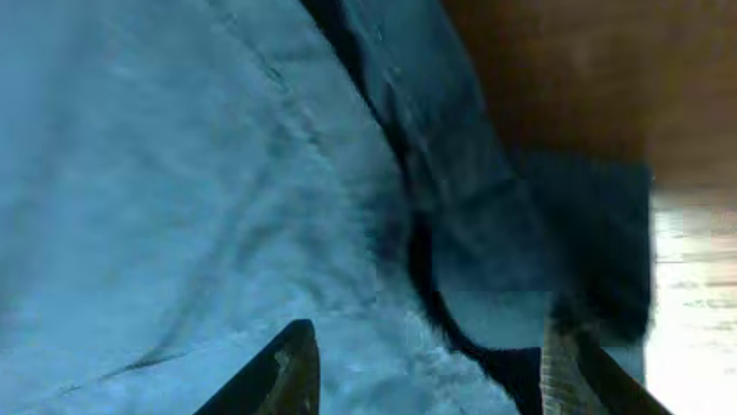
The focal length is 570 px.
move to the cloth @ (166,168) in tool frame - Left 73 millimeters / up 3 millimeters / forward 69 millimeters
